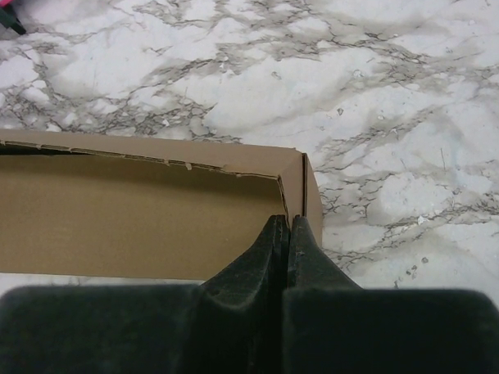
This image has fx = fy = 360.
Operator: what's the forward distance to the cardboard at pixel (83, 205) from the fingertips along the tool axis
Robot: The approach-axis offset between the TCP and the cardboard at pixel (83, 205) is 1.2 in.
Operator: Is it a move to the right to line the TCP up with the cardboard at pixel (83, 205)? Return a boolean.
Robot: false
